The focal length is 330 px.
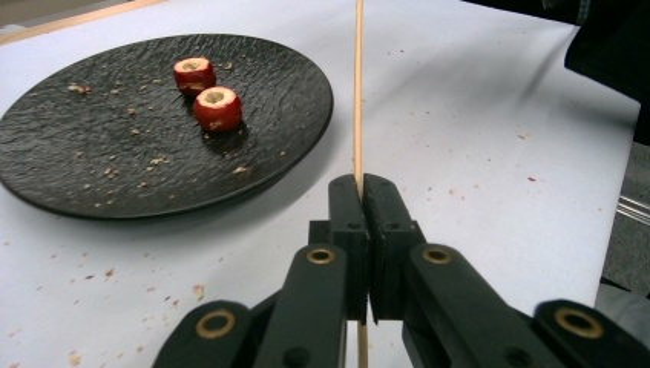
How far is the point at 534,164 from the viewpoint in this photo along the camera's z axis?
21.9 centimetres

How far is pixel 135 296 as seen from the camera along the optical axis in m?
0.152

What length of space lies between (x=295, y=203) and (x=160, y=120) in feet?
0.388

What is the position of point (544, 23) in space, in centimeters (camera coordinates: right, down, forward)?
(25.7, -18.8, 38.6)

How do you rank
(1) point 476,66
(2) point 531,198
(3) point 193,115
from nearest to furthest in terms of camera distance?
(2) point 531,198 < (3) point 193,115 < (1) point 476,66

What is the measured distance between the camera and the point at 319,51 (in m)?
0.330

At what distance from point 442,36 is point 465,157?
20.0cm

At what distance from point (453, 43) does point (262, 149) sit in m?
0.258

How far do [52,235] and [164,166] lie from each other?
0.065 m

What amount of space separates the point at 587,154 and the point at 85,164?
1.059 ft

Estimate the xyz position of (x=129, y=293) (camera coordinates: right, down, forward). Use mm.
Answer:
(-91, 51, 153)

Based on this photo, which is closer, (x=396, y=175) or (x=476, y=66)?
(x=396, y=175)

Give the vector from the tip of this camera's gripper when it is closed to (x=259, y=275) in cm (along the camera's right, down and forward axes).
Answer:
(-4.1, 3.7, 4.8)

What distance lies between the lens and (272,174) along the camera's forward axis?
176mm

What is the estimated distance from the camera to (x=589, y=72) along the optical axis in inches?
9.18

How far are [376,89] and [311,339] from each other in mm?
258

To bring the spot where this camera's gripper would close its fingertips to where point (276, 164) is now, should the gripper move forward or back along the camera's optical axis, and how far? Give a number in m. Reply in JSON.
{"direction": "forward", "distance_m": 0.070}

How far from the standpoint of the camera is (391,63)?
314 mm

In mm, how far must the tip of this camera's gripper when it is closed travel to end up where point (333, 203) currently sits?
23

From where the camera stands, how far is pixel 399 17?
0.394 meters

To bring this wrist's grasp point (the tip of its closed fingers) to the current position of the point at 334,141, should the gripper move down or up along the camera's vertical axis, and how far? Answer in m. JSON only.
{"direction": "up", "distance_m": 0.037}

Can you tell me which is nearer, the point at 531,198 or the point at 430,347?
the point at 430,347

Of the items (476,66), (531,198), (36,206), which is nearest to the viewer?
(36,206)

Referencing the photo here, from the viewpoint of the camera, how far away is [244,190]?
0.550 ft

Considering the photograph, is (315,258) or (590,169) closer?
(315,258)

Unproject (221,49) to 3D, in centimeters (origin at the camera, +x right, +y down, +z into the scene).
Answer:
(-9.0, -11.7, 28.8)

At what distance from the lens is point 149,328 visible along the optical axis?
0.143 m
